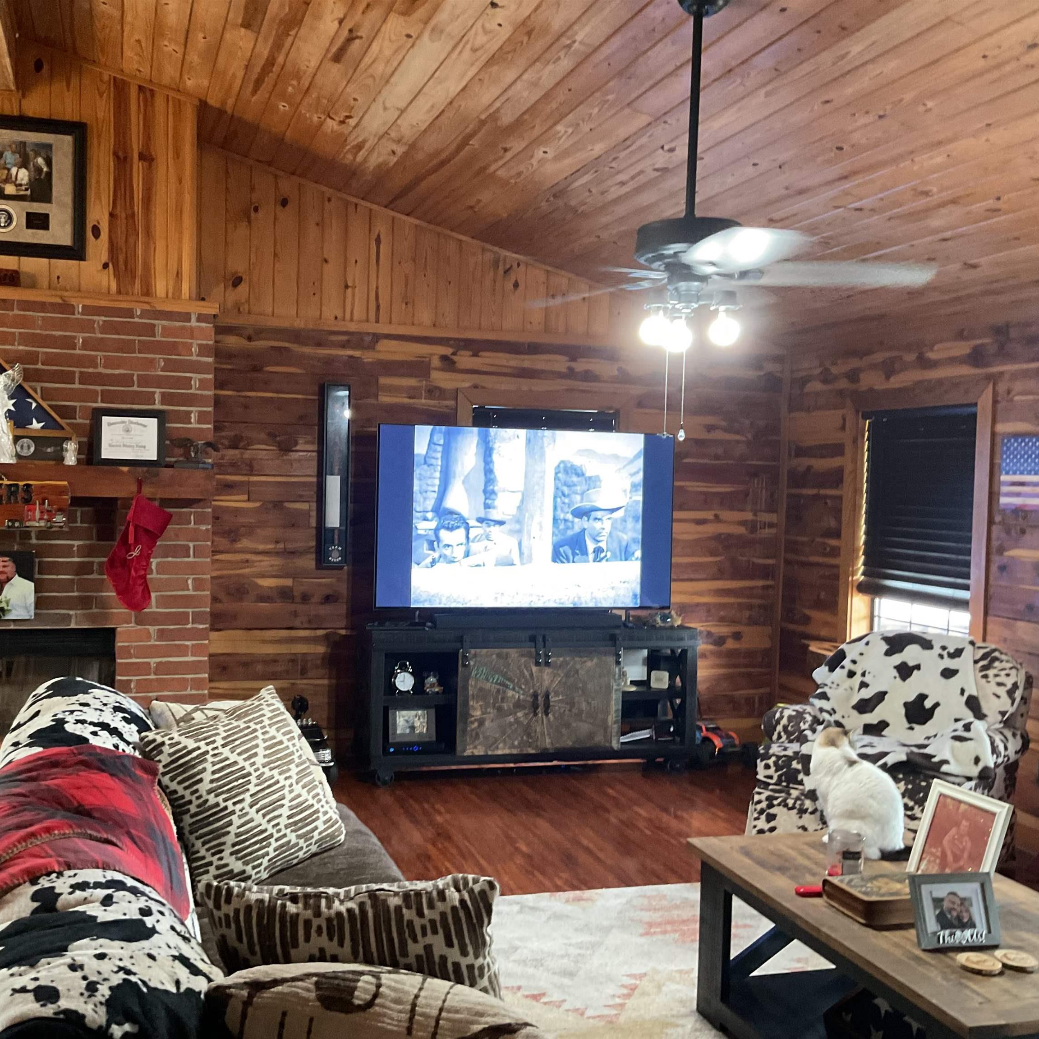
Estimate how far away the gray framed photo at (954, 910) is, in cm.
278.1
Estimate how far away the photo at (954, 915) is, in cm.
278.1
